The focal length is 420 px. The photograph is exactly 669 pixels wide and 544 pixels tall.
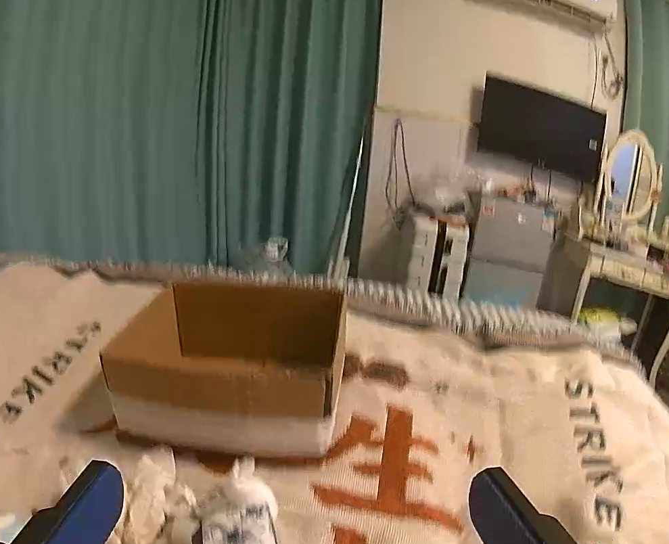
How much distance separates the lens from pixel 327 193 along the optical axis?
230.1cm

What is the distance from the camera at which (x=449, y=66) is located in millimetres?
1982

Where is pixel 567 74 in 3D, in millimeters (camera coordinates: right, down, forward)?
(1293, -1150, 1865)

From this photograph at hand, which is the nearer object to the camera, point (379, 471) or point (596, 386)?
point (379, 471)

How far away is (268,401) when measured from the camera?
1.075 feet

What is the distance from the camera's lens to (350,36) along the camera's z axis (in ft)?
6.698

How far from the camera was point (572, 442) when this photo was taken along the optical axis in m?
0.380

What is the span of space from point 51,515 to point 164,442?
0.346 meters

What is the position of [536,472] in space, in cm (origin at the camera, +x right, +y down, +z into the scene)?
(21.3, 19.3, 35.4)

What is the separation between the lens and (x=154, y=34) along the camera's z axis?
4.878ft

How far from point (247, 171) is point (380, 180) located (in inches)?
29.04

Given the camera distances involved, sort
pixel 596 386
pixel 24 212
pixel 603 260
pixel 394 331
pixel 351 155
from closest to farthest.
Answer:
pixel 596 386
pixel 394 331
pixel 24 212
pixel 603 260
pixel 351 155

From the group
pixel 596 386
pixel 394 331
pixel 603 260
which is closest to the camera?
pixel 596 386

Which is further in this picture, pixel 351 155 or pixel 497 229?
pixel 351 155

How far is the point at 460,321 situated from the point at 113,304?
0.580 metres

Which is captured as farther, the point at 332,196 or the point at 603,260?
the point at 332,196

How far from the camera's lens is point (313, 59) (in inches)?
81.38

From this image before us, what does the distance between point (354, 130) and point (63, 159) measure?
151.0 centimetres

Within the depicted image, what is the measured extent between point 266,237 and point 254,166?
0.421 meters

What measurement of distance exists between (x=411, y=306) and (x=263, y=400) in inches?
16.64

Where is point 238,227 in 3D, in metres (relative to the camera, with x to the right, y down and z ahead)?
(-0.555, -0.272, 2.397)

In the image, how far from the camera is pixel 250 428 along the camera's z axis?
335mm

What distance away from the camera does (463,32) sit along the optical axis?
1916 mm
